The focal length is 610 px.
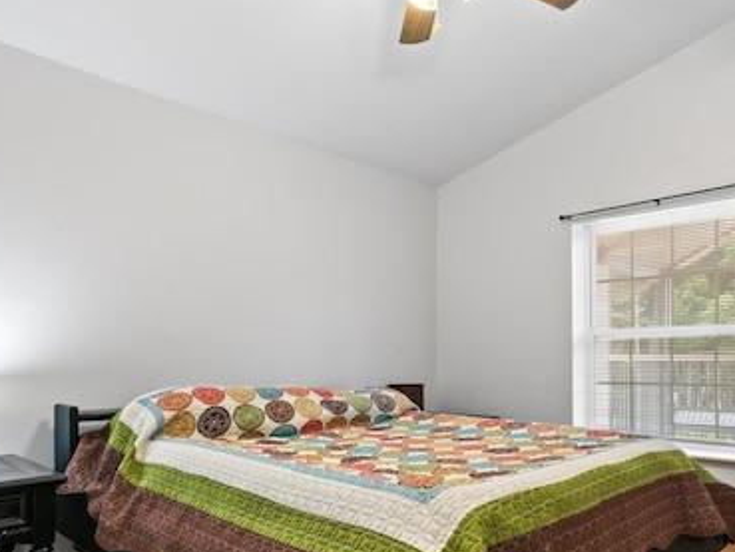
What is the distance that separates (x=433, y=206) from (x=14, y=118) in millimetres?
2783

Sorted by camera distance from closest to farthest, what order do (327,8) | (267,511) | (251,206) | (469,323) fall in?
(267,511) → (327,8) → (251,206) → (469,323)

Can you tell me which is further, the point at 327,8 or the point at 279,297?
the point at 279,297

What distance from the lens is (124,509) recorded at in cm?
242

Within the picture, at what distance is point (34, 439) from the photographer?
2962mm

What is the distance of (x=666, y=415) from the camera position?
347 centimetres

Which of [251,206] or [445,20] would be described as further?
[251,206]

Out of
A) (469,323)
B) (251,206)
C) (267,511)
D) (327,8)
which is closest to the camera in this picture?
(267,511)

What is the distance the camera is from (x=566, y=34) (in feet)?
10.6

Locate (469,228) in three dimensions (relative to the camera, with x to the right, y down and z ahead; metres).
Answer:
(0.79, -0.36, 4.60)

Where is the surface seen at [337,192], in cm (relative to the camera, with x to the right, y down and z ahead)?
(-18, -55, 421)

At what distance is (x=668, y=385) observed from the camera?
3469mm

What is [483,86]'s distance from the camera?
364 cm

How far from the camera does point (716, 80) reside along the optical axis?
3.32m

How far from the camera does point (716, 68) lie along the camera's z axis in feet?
10.9

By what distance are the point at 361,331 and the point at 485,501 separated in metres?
2.78

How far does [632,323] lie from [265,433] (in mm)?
2346

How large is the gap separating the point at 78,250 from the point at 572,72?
9.30 feet

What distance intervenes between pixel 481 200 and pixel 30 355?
2.99m

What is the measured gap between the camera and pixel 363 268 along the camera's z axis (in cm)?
431

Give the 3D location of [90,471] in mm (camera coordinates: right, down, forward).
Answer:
(-1154, 835, 2707)

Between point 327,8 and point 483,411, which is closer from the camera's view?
point 327,8

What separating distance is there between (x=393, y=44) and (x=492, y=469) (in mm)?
2263
